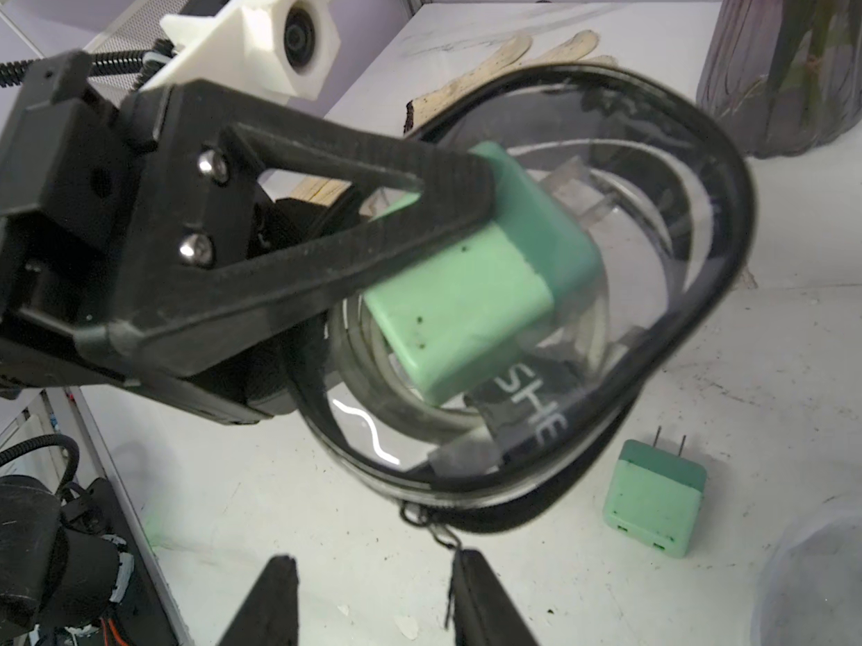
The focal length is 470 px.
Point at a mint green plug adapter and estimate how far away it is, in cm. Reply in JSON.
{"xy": [462, 311], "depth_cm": 9.4}
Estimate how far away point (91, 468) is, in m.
0.502
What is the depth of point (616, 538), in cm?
27.3
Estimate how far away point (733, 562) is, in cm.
24.6
